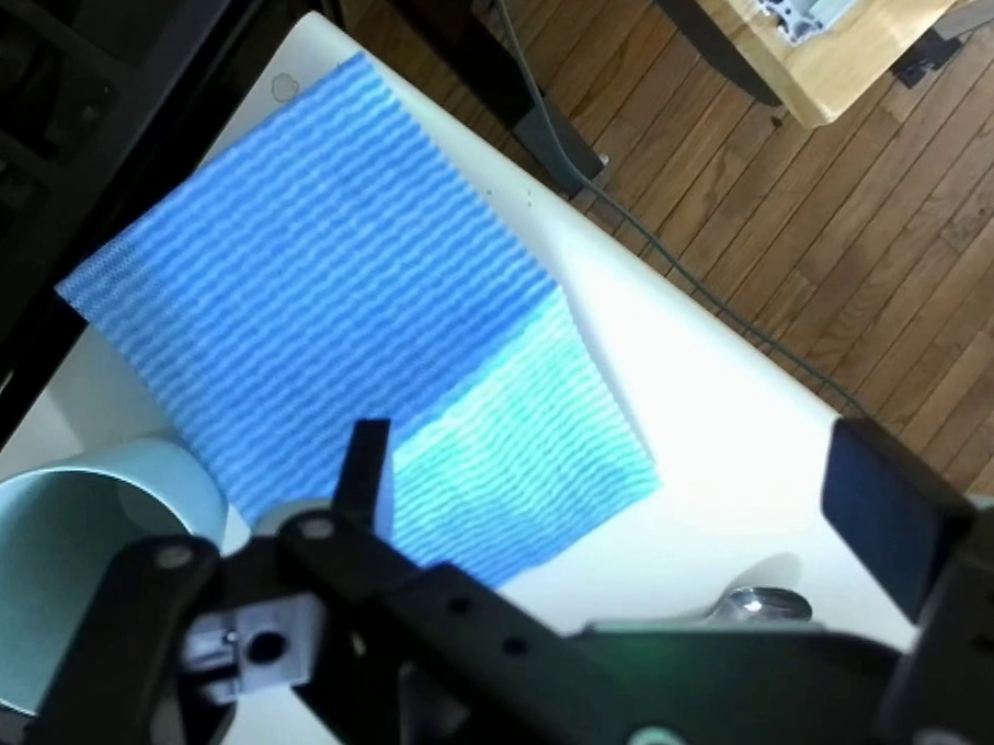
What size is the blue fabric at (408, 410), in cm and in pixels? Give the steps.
Actual size ≈ 24.2 cm
Edge pixels: (206, 164), (534, 564)
Size in the image = sqrt((534 - 206)^2 + (564 - 164)^2) = 517 px
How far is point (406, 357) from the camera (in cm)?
33.7
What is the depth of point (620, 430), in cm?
38.6
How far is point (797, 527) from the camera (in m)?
0.42
